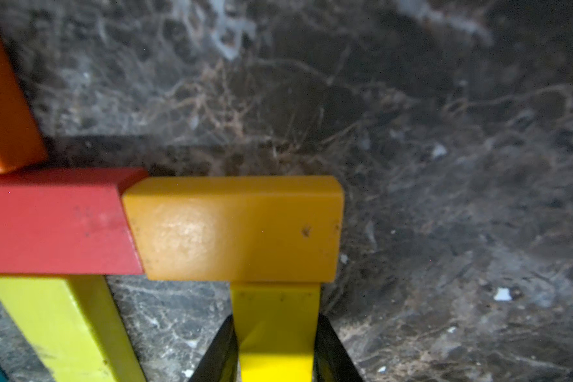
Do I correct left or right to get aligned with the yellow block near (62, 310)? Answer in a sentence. Compared with the jaws, the yellow block near (62, 310) is off to the left.
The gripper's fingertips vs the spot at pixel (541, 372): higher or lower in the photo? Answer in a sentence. In the photo, the gripper's fingertips appear higher than the spot at pixel (541, 372).
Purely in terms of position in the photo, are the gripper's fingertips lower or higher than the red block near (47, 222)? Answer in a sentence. The gripper's fingertips are lower in the photo.
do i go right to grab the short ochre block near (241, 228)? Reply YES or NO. NO
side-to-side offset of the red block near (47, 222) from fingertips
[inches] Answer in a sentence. Compared with the fingertips, the red block near (47, 222) sits off to the side by 3 in to the left.
